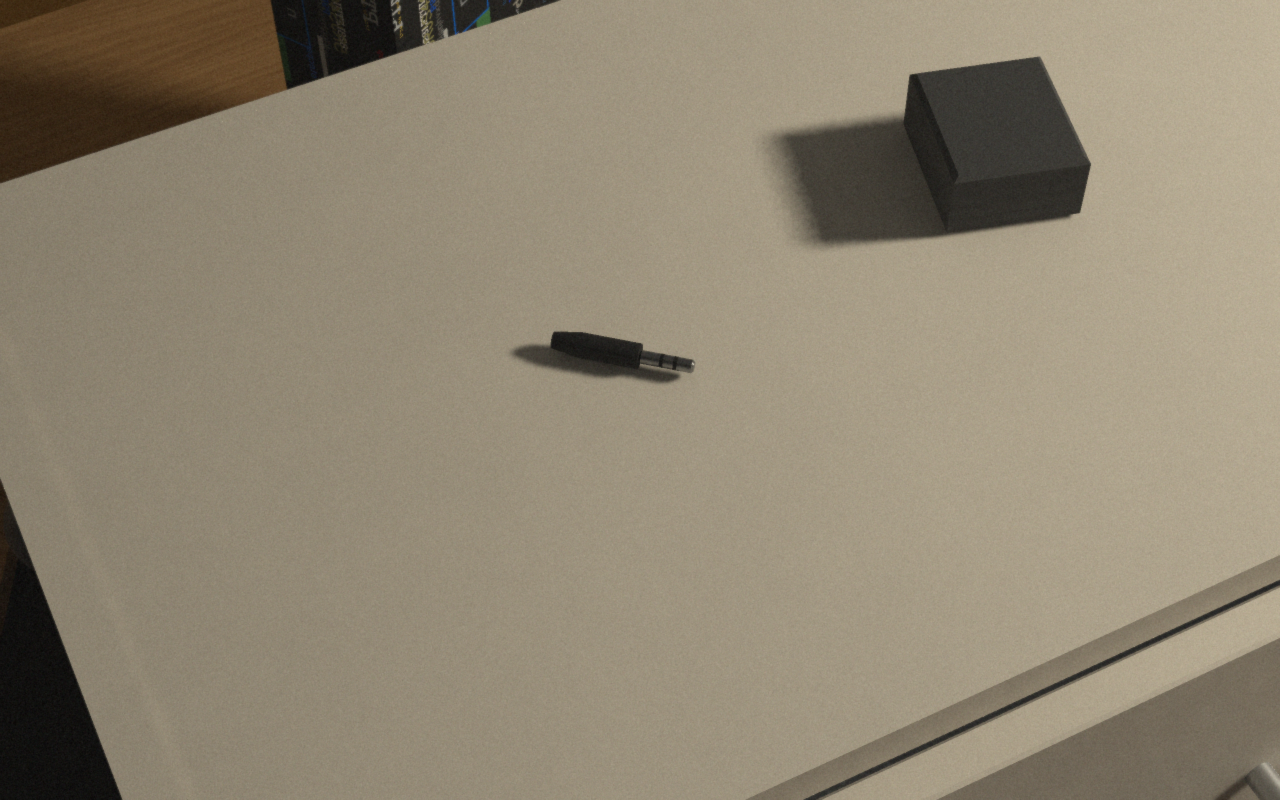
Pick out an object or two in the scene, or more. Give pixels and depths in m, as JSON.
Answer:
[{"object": "plug", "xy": [616, 351], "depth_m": 0.515}]

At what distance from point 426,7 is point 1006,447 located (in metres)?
0.328

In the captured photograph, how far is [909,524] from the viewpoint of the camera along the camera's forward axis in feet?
1.603

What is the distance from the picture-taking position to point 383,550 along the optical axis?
0.485 metres

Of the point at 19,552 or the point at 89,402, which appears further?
the point at 19,552

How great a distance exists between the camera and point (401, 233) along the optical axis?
55.0 centimetres

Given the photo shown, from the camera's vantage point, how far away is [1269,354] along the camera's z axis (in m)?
0.521

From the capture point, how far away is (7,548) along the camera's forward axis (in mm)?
897

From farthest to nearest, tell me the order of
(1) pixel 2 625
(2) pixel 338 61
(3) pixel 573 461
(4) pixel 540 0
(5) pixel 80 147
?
(5) pixel 80 147, (1) pixel 2 625, (4) pixel 540 0, (2) pixel 338 61, (3) pixel 573 461

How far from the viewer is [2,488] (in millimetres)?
918

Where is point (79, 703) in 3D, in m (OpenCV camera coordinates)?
(-0.234, 0.127, 0.864)

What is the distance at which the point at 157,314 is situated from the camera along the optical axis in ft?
1.746

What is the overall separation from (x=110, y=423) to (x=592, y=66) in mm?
174

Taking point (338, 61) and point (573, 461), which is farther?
point (338, 61)

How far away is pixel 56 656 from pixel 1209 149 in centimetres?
54.0

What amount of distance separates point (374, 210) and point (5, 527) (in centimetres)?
35.5

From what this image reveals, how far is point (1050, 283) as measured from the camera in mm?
537

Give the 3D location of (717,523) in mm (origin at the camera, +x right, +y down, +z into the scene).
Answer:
(18, 29, 489)
